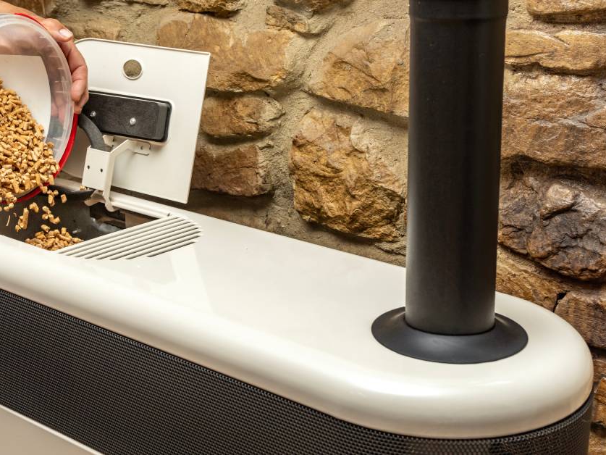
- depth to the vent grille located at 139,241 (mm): 1404
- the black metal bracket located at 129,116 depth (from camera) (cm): 150.7
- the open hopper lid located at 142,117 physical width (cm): 16.9
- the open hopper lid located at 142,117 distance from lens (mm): 1492
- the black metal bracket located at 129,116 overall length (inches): 3.9
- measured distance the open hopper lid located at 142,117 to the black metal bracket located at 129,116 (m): 0.022
